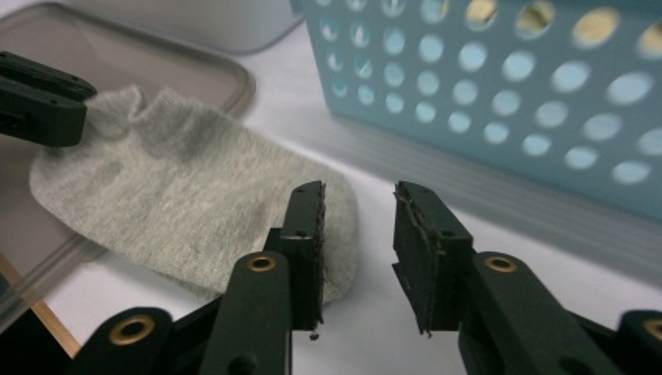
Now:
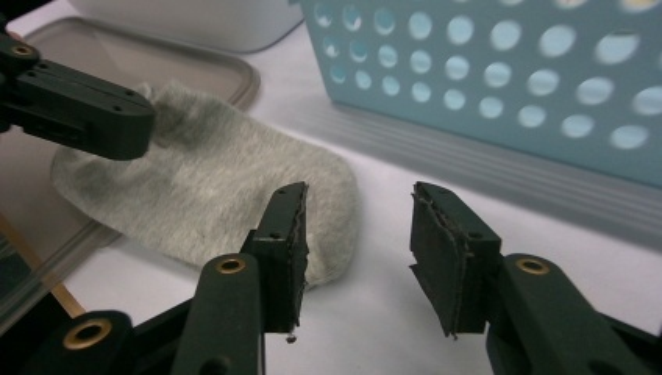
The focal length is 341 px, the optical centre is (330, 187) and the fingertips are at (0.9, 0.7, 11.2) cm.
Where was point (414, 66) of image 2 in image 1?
[420, 86]
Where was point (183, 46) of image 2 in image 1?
[173, 41]
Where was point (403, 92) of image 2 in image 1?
[407, 111]
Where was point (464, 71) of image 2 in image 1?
[472, 95]
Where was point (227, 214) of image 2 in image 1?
[223, 229]
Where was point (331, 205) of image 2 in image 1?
[338, 219]
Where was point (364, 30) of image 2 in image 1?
[371, 47]
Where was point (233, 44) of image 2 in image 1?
[228, 43]
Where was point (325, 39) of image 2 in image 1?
[328, 52]
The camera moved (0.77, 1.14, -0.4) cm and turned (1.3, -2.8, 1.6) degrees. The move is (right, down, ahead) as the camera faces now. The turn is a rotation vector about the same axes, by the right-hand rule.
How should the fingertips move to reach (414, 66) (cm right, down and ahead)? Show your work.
Match in image 1: (420, 86)
Lens distortion: small
With the camera's turn undone = (420, 86) rotated by (-1.3, 2.8, -1.6) degrees = (435, 90)
Parallax in y = 90 − 66 = 24 px
Pixels from centre = 90 − 187 = -97 px
Depth = (focal length × move down − pixels from centre × move ahead) ÷ parallax = (341 × 1.14 − (-97) × (-0.4)) ÷ 24 = (388.74 − 38.8) ÷ 24 = 349.94 ÷ 24 = 14.6 cm
Right of the camera = (x − centre x) × depth ÷ focal length = (414 − 330) × 14.6 ÷ 341 = 3.6 cm
Down from the camera = (y − centre y) × depth ÷ focal length = (66 − 187) × 14.6 ÷ 341 = -5.2 cm
Offset = (right, down, depth) − fingertips = (3.6, -5.2, 14.6) − (0.9, 0.7, 11.2) = (2.7, -5.9, 3.4) cm
Between the fingers? no
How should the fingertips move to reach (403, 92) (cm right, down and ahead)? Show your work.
Match in image 1: (407, 111)
Lens distortion: small
With the camera's turn undone = (407, 111) rotated by (-1.3, 2.8, -1.6) degrees = (422, 116)
Parallax in y = 116 − 92 = 24 px
Pixels from centre = 116 − 187 = -71 px
Depth = (focal length × move down − pixels from centre × move ahead) ÷ parallax = (341 × 1.14 − (-71) × (-0.4)) ÷ 24 = (388.74 − 28.4) ÷ 24 = 360.34 ÷ 24 = 15.0 cm
Right of the camera = (x − centre x) × depth ÷ focal length = (403 − 330) × 15.0 ÷ 341 = 3.2 cm
Down from the camera = (y − centre y) × depth ÷ focal length = (92 − 187) × 15.0 ÷ 341 = -4.2 cm
Offset = (right, down, depth) − fingertips = (3.2, -4.2, 15.0) − (0.9, 0.7, 11.2) = (2.3, -4.9, 3.8) cm
Between the fingers? no
